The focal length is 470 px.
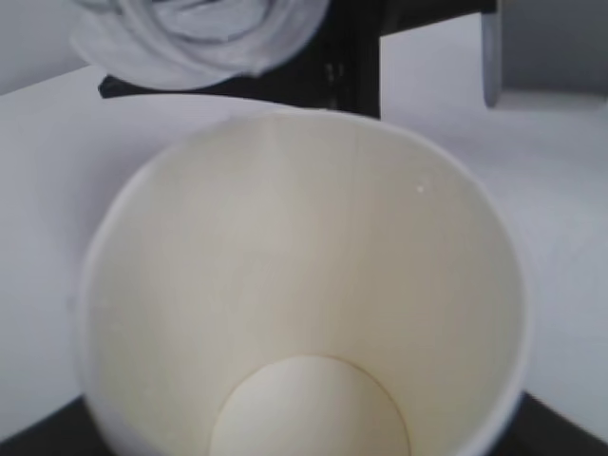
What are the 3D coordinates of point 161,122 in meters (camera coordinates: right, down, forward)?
(-0.106, -0.067, 0.349)

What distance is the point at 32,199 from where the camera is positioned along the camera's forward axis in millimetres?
284

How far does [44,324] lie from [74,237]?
57 mm

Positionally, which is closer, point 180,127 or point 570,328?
point 570,328

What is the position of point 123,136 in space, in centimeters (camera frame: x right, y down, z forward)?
(-12.8, -5.4, 33.5)

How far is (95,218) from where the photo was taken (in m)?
0.271

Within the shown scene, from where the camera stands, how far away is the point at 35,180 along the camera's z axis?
299 millimetres

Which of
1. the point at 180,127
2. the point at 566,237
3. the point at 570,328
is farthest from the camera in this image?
the point at 180,127

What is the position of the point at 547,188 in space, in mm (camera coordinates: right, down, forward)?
(148, -15, 286)

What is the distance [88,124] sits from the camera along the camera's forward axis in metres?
0.348

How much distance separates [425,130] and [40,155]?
266 millimetres

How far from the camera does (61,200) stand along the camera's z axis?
0.928ft

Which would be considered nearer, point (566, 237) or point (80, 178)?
point (566, 237)

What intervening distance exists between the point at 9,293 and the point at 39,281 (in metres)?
0.013

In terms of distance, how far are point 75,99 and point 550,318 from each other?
1.192 ft

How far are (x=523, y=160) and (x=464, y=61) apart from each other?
0.149m

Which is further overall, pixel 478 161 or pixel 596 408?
pixel 478 161

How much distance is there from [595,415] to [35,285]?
25.6cm

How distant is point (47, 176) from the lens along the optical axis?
302 millimetres

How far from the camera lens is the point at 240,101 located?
0.372 metres

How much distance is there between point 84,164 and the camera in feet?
1.019

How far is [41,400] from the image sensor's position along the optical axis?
0.190m

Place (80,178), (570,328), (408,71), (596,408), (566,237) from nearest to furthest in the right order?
(596,408), (570,328), (566,237), (80,178), (408,71)
